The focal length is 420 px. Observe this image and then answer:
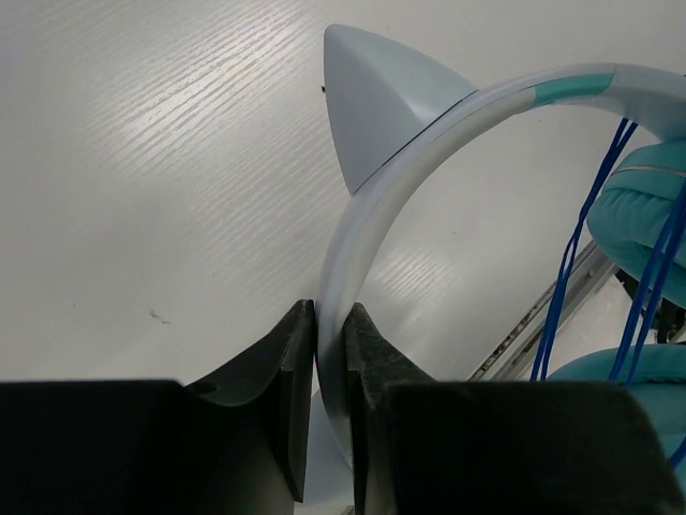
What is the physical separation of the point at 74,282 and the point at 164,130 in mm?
101

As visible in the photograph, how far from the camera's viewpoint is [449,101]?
0.393 feet

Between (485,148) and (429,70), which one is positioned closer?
(429,70)

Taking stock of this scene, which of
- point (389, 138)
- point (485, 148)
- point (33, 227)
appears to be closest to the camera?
point (389, 138)

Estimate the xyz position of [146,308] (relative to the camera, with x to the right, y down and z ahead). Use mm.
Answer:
(-117, 26, 245)

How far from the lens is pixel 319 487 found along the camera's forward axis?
15.6cm

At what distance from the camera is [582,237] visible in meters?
0.355

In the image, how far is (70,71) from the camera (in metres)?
0.228

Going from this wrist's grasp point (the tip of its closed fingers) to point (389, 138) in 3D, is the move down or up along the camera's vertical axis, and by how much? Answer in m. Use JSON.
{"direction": "up", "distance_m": 0.052}

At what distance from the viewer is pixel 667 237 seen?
0.129 metres

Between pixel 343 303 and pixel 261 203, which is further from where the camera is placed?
pixel 261 203

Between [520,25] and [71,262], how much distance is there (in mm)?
360

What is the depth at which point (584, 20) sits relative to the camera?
34.9 centimetres

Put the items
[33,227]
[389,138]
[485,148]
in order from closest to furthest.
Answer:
[389,138] < [33,227] < [485,148]

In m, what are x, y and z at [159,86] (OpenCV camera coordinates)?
(-0.110, -0.104, 0.244)

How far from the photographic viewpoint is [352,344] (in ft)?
0.333

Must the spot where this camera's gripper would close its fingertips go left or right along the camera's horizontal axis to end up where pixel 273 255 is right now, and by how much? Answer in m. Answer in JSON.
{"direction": "left", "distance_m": 0.041}

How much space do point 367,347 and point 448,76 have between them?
84 millimetres

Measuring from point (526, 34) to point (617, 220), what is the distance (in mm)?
256

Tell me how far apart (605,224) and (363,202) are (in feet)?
0.304

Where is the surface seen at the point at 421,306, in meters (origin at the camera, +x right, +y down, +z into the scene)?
(0.055, 0.031, 0.307)

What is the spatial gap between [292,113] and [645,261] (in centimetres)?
21.1

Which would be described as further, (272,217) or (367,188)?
(272,217)

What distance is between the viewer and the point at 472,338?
1.057 feet

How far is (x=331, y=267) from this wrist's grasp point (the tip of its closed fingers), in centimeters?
2.9

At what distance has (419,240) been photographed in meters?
0.305

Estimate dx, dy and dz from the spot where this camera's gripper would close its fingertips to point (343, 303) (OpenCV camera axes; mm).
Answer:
(5, -5, -26)
